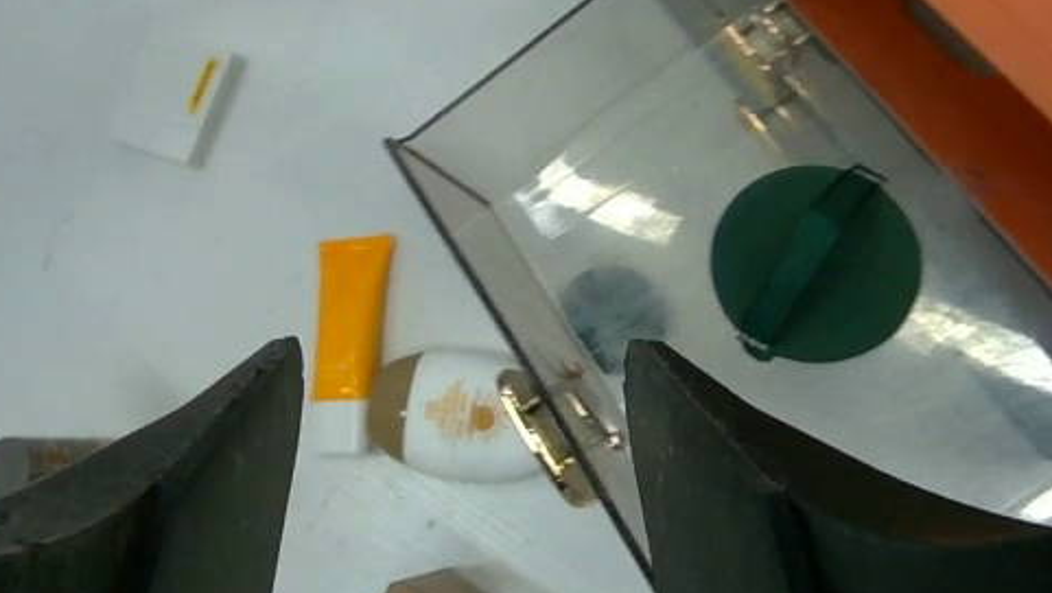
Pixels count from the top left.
1. If the orange tube were shoved to the right across the picture, would it head toward the edge or the middle?
A: the middle B: the edge
A
2. Turning the photo upside down by spinning it 180 degrees, on which side would the orange tube appear, right or left?
A: right B: left
A
